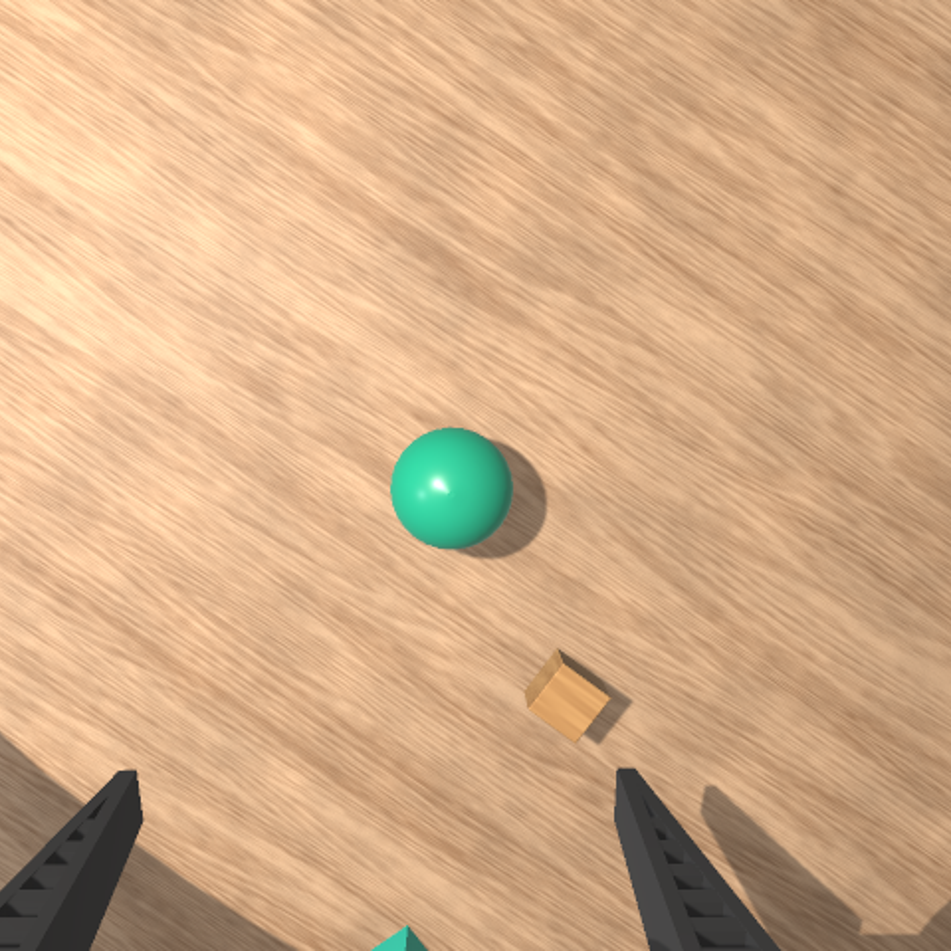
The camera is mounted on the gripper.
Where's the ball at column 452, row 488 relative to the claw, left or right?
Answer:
Right, no doubt.
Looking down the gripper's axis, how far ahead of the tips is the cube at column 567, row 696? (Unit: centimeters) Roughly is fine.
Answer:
28 cm forward.
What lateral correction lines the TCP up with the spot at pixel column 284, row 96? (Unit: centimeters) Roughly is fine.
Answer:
About 7 cm to the left.
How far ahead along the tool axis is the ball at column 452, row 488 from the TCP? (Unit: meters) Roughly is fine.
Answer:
It's 0.28 m.
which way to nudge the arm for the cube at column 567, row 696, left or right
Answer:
It's right for the cube at column 567, row 696.
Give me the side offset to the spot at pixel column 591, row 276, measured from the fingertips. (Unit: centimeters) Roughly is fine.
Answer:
10 cm to the right or so.
